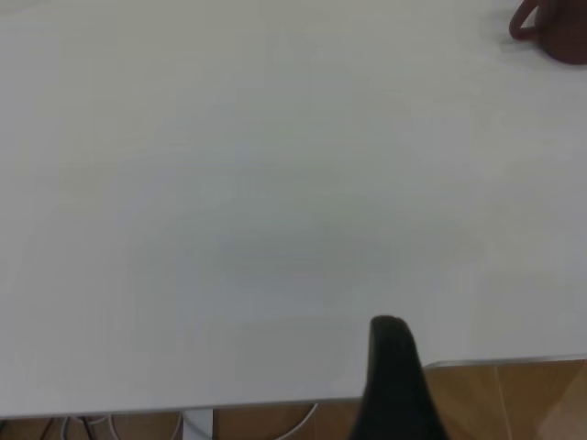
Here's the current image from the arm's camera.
- closer: the spot at pixel (262, 280) or the spot at pixel (368, 63): the spot at pixel (262, 280)
- greater camera distance (the spot at pixel (35, 27), the spot at pixel (153, 222)): the spot at pixel (35, 27)
- lens-to-spot at pixel (330, 134) distance: 54.6 cm
- camera depth of the spot at pixel (45, 391): 44.3 cm
- depth at the spot at pixel (179, 28): 60.4 cm
